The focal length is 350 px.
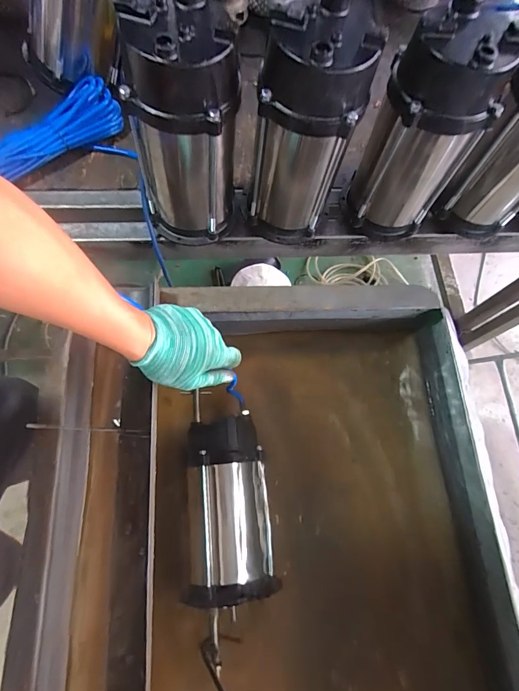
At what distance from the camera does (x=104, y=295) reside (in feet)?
1.090

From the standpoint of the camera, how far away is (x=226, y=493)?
53.4 centimetres

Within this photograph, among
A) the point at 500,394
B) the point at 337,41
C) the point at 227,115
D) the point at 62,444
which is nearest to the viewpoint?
the point at 337,41

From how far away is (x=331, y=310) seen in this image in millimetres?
536

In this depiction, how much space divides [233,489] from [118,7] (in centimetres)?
57.1

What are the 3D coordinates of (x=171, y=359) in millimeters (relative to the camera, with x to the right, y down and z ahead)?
(-100, 18, 401)

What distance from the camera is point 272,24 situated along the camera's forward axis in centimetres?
34.8

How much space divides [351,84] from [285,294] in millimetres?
255

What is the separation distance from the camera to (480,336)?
108.2 centimetres

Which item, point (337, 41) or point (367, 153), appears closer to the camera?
point (337, 41)

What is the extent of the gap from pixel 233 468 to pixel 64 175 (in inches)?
21.69

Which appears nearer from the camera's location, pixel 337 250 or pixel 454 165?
pixel 454 165

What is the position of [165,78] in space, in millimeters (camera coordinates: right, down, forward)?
(-89, -251, 341)

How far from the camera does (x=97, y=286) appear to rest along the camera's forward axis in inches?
12.81

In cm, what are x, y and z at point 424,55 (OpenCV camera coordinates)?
(16.7, -29.2, 36.5)

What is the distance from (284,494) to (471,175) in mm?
576

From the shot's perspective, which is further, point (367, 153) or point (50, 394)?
point (367, 153)

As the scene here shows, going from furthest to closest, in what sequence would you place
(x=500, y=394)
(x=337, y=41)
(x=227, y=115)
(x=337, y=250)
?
(x=500, y=394), (x=337, y=250), (x=227, y=115), (x=337, y=41)

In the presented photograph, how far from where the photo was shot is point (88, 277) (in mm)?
316

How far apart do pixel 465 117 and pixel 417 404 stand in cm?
40.7

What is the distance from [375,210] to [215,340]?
0.331 metres

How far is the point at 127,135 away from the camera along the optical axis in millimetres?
607

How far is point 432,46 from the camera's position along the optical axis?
1.204ft
